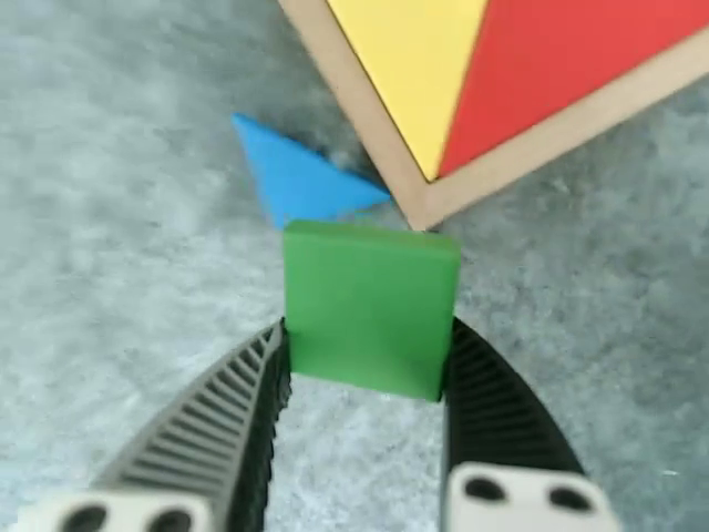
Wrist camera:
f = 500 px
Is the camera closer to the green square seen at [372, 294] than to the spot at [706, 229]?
yes

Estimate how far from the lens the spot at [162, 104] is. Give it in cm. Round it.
Maybe 15cm.

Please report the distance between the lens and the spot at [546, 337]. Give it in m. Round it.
That's 0.16m.

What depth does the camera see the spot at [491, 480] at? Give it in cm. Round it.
Roughly 7cm.

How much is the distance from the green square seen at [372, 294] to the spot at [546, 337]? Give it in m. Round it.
Just about 0.08m.

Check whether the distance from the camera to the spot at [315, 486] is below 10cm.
no

